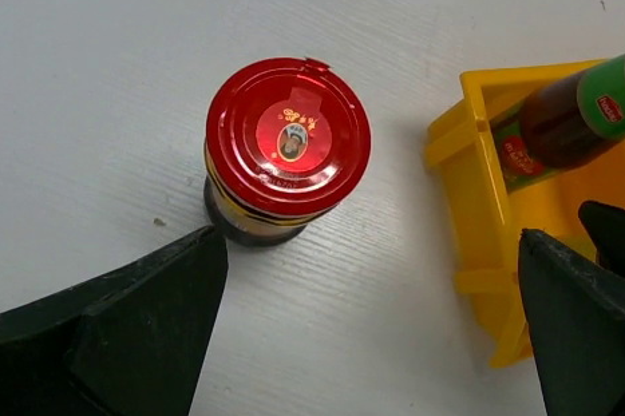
Grasp planning: width of the red lid seen at <287, 127>? -> 2.5 in.
Can you tell how far the red lid seen at <287, 127> is from the camera? -> 8.2 in.
Could you tell me how far apart the sauce bottle seen at <576, 118> and the red lid seen at <287, 127> really are? -> 5.9 in.
